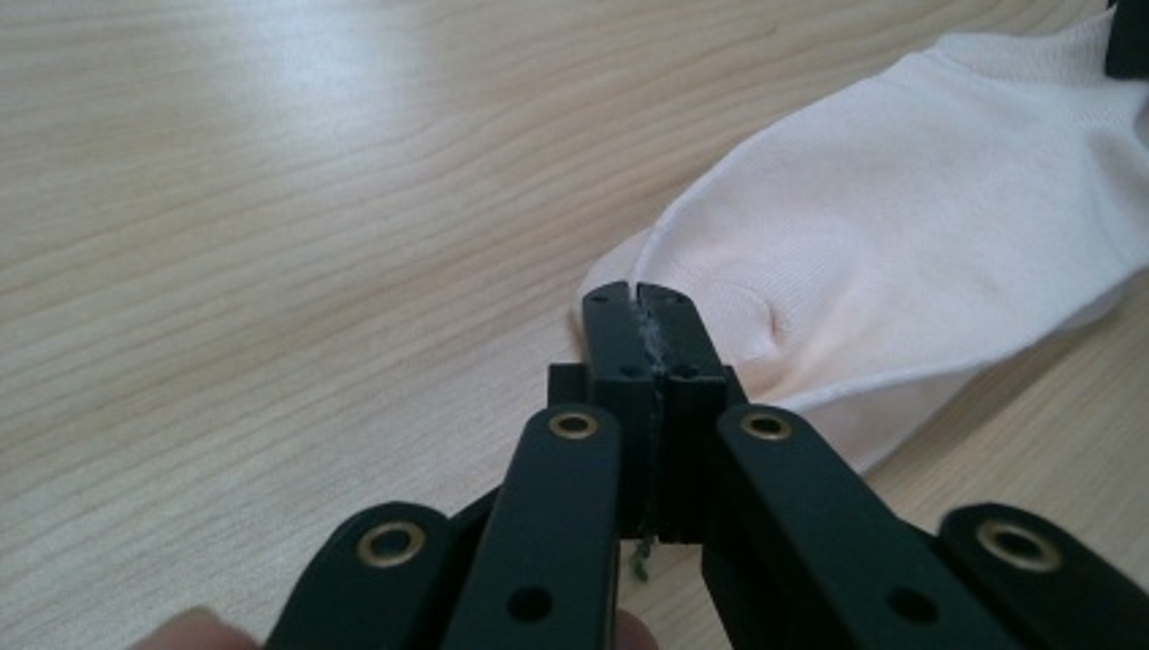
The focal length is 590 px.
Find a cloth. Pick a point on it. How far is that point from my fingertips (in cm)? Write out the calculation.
Where the fingertips would meet: at (624, 364), depth ≈ 11.4 cm
Cloth: at (914, 228), depth ≈ 16.6 cm
Ahead = object depth - fingertip depth = 16.6 - 11.4 = 5.2 cm
Right of the fingertips ≈ 8.7 cm
Down from the fingertips ≈ -3.5 cm
Distance = √(ahead² + right² + down²) = √(5.2² + 8.7² + (-3.5)²) = 10.7 cm
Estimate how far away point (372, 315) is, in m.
0.143
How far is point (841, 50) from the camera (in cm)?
24.7
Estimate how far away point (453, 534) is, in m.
0.061
